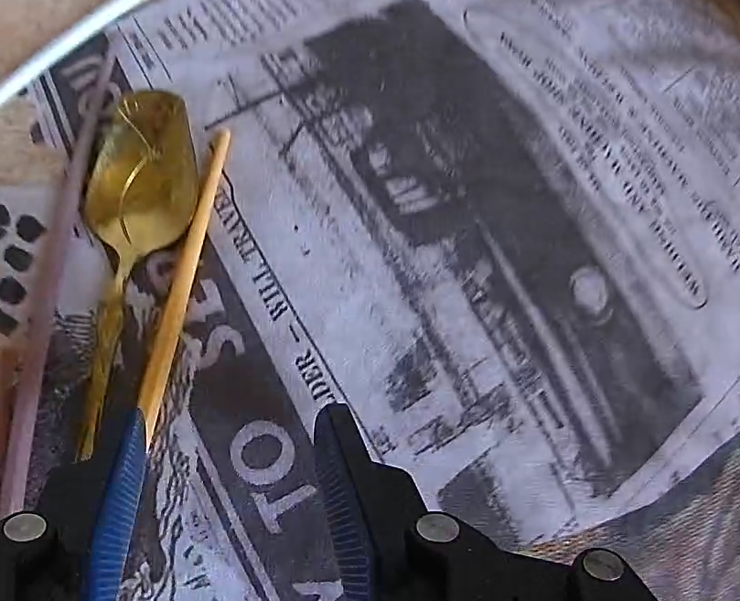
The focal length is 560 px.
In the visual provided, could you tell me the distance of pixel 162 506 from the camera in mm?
124

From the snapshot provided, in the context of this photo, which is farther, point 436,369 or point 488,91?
point 488,91

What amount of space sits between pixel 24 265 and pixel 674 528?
0.205 m

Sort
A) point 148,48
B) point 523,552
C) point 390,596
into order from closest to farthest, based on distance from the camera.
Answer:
point 390,596, point 523,552, point 148,48

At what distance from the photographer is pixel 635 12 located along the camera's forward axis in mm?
210

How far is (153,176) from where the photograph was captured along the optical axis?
135mm

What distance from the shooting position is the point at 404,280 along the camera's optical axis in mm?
152

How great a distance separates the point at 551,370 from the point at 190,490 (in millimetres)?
99

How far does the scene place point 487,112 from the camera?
0.174 m

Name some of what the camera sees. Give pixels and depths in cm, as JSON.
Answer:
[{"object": "gold spoon", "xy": [140, 191], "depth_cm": 13.5}]

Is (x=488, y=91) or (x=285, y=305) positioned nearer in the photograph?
(x=285, y=305)

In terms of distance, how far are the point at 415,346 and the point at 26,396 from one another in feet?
0.339

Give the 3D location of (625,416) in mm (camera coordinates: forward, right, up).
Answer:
(148, 74, -32)

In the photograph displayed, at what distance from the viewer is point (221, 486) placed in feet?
0.419

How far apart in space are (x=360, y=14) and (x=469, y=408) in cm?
13.7

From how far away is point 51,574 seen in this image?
0.208ft

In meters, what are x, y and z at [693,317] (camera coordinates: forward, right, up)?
(0.161, 0.106, -0.006)

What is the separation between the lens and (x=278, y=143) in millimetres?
159
